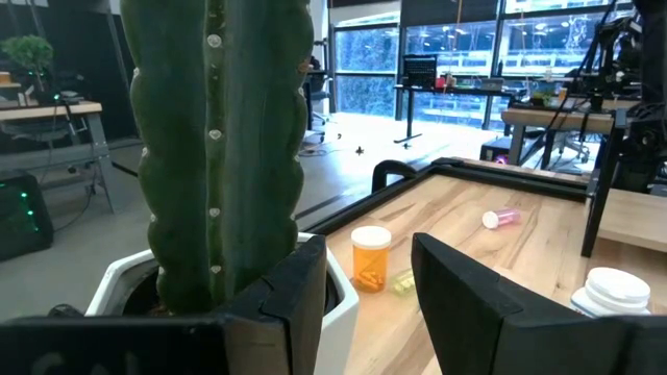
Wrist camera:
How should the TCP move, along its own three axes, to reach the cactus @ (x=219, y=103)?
0.051 metres left; 0.044 metres up; 0.024 metres forward.
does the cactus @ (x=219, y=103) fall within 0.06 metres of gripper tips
No.
